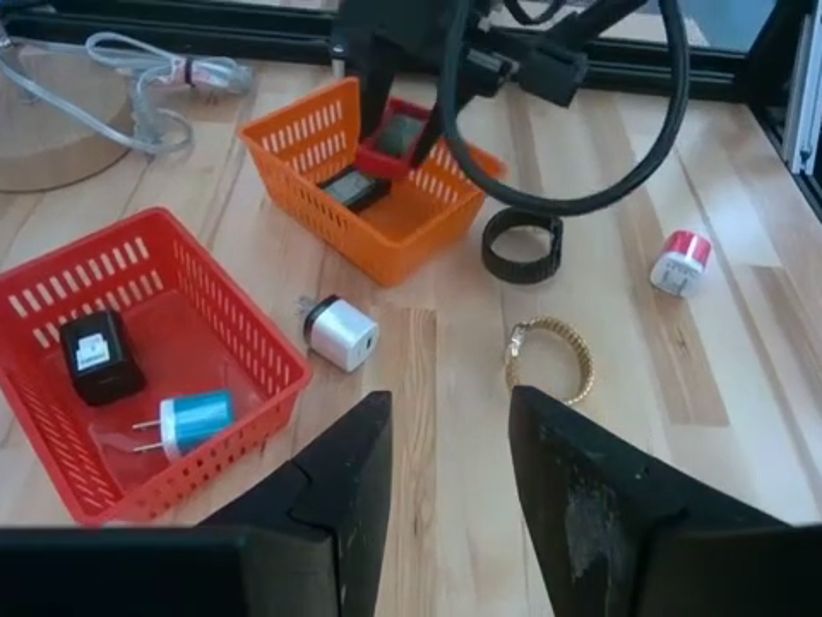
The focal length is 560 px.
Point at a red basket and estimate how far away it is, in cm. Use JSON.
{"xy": [137, 268], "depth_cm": 33.1}
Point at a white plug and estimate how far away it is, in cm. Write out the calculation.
Pixel: (339, 328)
Opposite edges: (317, 352), (350, 304)
Size in the image = √((350 − 317)² + (352 − 304)²) = 58 px
Actual size ≈ 3.4 cm
Distance from the camera = focal length × actual size / size in the image = 560 × 3.4 / 58 = 32.8 cm
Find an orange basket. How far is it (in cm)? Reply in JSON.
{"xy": [302, 139], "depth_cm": 41.3}
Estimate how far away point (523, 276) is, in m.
0.371
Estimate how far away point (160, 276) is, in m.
0.343
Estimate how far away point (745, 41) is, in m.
0.594
